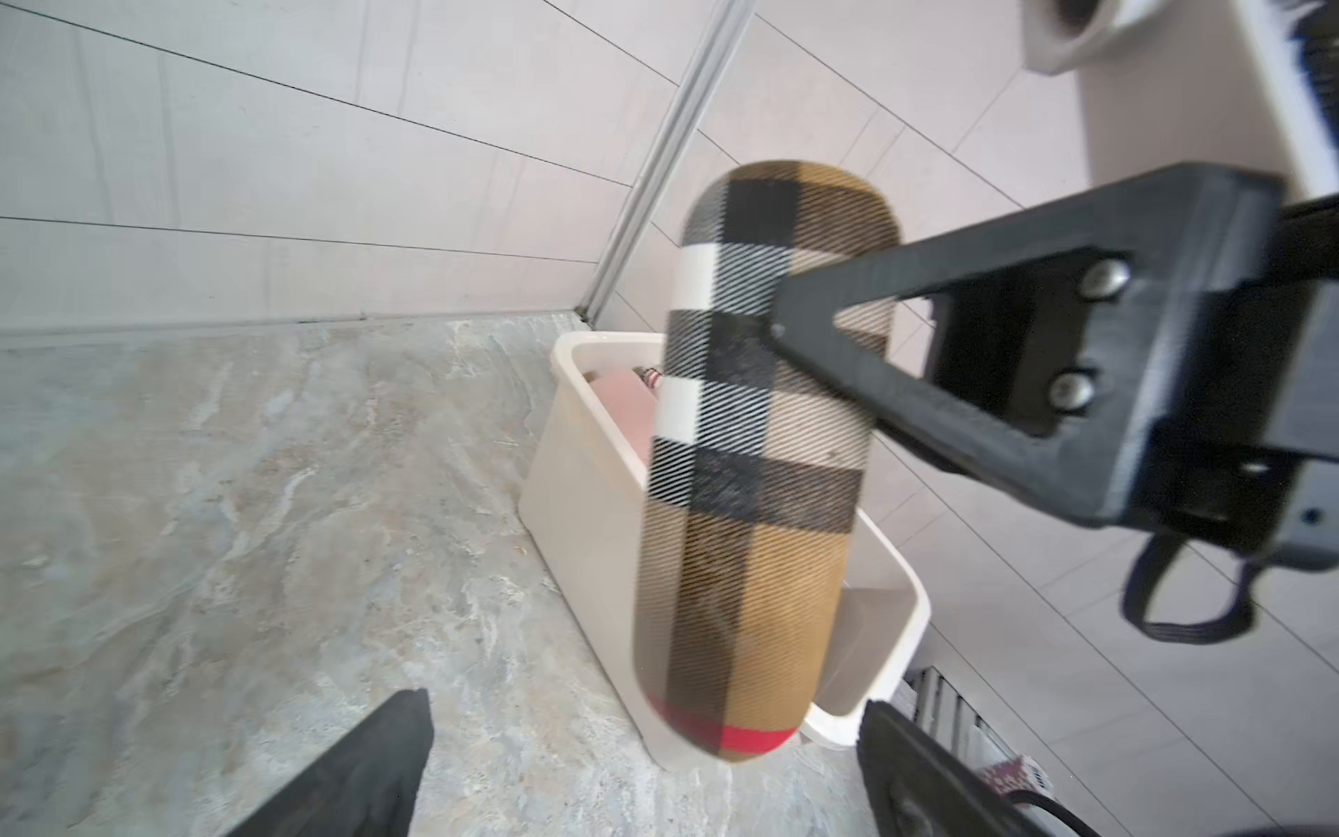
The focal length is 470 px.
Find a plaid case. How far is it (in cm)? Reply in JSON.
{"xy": [760, 446], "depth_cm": 11.5}
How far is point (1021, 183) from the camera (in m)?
0.479
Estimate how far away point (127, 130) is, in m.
0.321
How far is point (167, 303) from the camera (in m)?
0.401
